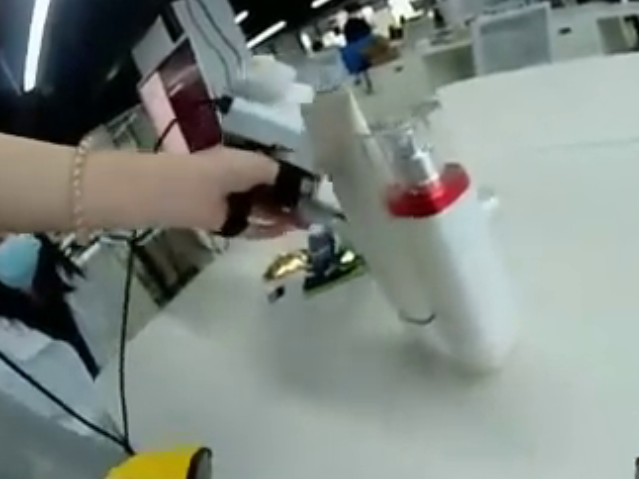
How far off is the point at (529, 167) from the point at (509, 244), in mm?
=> 165 millimetres
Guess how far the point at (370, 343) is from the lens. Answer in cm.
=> 32 centimetres
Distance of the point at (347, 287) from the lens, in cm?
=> 42 centimetres
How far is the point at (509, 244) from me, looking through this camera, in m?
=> 0.34 metres
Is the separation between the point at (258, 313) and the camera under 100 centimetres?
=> Yes
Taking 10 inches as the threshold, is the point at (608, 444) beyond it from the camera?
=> No
